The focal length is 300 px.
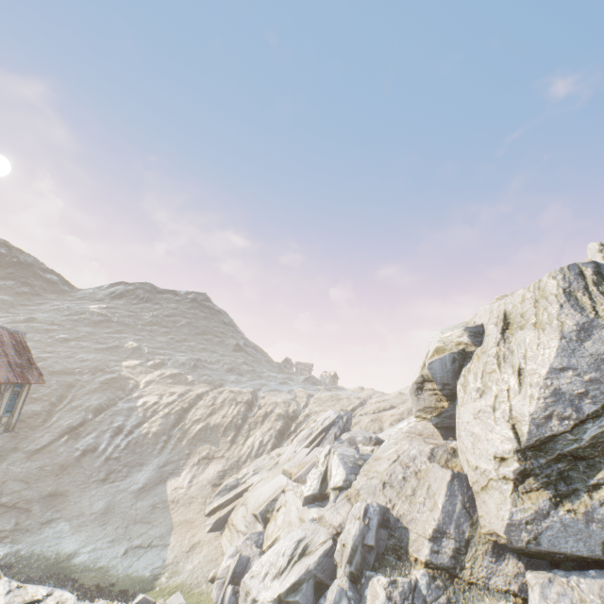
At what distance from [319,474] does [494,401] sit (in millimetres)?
15390

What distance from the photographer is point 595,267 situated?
1653cm

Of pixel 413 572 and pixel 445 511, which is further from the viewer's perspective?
pixel 445 511

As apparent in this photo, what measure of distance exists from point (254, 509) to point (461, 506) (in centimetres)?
1800

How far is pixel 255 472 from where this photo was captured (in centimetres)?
3400

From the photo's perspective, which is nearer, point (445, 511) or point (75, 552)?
point (445, 511)

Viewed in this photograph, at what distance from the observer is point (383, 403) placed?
53812 mm

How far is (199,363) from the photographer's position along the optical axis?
237ft

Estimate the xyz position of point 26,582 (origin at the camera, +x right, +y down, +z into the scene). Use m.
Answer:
(-18.08, 18.45, 19.84)

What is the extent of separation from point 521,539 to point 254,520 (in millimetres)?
20262

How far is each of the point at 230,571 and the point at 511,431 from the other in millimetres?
20617

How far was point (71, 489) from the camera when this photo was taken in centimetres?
3009

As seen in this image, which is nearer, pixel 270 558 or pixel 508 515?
pixel 508 515

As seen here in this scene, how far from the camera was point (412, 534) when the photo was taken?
17234mm

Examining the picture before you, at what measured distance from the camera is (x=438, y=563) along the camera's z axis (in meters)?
15.4

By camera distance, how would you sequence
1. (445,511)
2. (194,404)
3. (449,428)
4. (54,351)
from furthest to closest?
(54,351)
(194,404)
(449,428)
(445,511)

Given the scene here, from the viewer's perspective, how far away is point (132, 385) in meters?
53.1

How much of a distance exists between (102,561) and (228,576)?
10.2m

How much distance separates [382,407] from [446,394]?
101 ft

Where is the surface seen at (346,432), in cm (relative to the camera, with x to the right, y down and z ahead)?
(462, 1348, 3114)

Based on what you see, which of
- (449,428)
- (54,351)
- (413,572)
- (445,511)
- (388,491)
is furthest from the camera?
(54,351)

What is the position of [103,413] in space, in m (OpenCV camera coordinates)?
(-27.71, 15.60, 42.12)

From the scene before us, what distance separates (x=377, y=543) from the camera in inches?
695
